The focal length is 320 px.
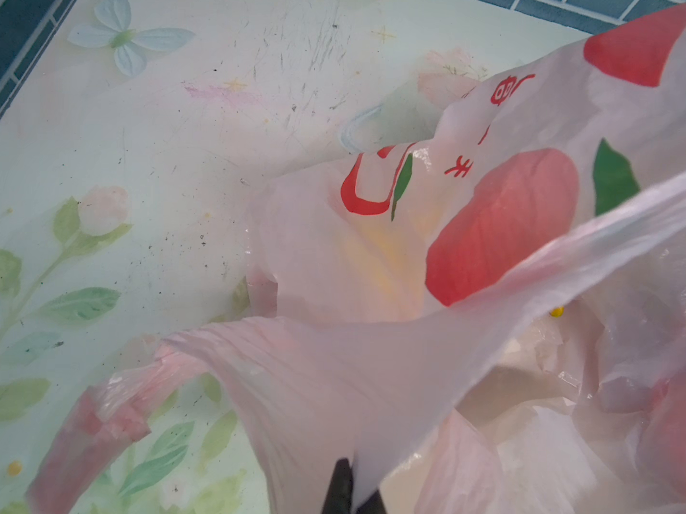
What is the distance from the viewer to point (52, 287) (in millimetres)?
254

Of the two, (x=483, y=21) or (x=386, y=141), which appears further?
(x=483, y=21)

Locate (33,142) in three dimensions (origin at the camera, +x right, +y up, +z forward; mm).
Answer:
(-271, 93, 300)

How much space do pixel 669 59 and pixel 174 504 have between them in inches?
12.61

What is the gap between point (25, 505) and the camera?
199 mm

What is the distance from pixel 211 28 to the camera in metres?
0.381

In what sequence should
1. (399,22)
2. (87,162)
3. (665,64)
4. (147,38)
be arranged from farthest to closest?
1. (399,22)
2. (147,38)
3. (87,162)
4. (665,64)

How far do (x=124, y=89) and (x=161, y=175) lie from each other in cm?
10.1

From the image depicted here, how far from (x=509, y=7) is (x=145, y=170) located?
1.801ft

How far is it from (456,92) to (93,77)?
1.265ft

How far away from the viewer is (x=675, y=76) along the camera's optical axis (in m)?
0.098

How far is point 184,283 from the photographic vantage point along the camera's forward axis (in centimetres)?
26.9

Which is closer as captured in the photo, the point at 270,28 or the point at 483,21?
the point at 270,28

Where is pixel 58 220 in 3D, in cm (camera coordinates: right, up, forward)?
(-23.3, 2.7, 27.5)

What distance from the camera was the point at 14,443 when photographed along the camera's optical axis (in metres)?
0.212

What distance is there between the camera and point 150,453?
21.9cm

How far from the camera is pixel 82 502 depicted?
203 millimetres

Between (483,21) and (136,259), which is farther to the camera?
(483,21)

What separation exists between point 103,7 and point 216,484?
0.453 meters

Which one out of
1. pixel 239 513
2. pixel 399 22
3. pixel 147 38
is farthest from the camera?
pixel 399 22

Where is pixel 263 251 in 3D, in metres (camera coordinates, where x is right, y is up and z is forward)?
(-0.069, 0.003, 0.285)

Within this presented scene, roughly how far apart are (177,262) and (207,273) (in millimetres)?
26

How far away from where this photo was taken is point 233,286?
0.895 feet
